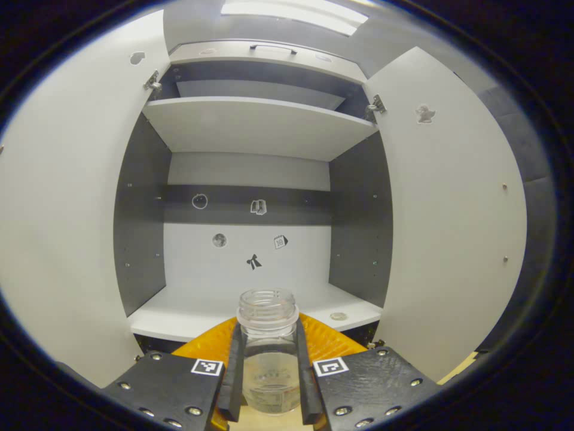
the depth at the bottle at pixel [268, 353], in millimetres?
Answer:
about 87 millimetres
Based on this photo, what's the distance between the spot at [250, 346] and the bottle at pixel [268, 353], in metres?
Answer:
about 0.012 metres
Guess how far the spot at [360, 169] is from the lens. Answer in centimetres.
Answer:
about 44.8 centimetres
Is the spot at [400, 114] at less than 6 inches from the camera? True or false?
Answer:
false
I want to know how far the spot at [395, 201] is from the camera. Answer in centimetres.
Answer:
about 32.9 centimetres
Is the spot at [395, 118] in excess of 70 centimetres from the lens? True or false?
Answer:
false
